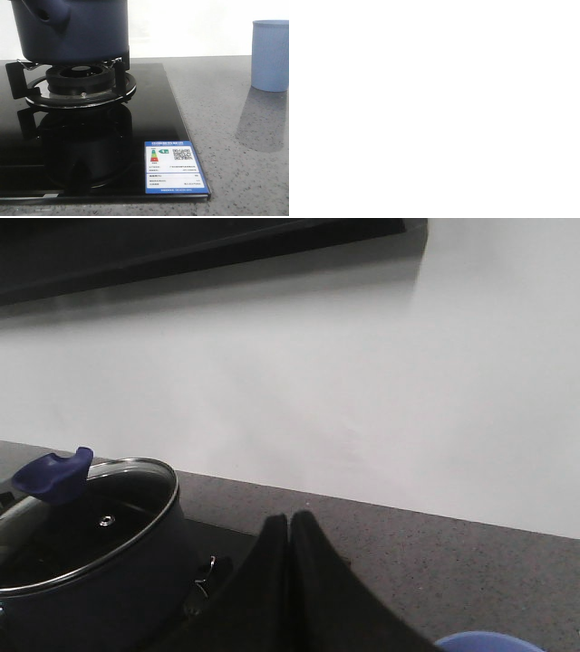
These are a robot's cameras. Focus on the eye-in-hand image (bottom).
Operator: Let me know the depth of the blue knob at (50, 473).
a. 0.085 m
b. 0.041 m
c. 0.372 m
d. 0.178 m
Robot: c.
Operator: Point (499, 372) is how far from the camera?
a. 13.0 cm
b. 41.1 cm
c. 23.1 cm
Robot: b.
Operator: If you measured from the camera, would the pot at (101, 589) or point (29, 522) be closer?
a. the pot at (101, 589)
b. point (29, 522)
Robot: a.
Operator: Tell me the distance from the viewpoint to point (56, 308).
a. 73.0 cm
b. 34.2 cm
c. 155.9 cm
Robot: a.
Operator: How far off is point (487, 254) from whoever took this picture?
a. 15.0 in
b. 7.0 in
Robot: a.
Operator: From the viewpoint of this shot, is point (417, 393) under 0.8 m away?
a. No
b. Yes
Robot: b.
